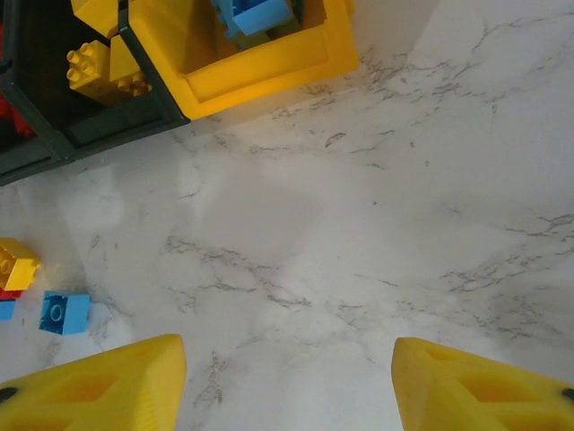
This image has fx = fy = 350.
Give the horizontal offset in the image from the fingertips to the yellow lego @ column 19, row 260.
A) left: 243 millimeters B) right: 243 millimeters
A)

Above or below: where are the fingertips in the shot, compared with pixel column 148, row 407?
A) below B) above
B)

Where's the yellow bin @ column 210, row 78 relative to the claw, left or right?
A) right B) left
B)

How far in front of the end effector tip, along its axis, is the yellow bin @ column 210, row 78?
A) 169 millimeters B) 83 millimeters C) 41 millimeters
A)

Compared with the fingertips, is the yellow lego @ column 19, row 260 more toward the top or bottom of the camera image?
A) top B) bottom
A)

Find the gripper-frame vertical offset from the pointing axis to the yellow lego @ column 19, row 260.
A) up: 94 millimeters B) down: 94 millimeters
B)

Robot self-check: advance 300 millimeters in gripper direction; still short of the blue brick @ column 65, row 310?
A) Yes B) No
B)

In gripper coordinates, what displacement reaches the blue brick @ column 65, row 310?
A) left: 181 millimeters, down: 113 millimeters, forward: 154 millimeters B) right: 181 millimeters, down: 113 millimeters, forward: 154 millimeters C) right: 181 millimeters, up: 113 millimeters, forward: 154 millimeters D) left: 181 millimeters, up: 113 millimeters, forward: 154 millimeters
A)

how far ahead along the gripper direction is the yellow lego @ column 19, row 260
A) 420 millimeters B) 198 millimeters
B)

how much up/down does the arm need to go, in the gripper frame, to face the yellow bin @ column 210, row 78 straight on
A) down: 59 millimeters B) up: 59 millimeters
B)

